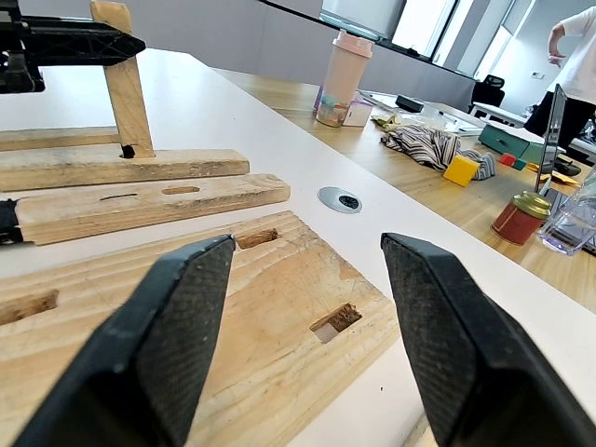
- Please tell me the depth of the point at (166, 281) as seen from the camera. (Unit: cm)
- 6.4 centimeters
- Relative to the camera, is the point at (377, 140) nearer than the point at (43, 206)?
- Nope
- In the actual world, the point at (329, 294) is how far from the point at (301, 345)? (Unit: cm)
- 4.1 centimeters
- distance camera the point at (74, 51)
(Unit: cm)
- 19.4 centimeters
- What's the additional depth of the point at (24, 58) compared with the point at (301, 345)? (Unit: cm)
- 3.6 centimeters
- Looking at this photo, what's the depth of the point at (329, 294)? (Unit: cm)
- 17.7 centimeters
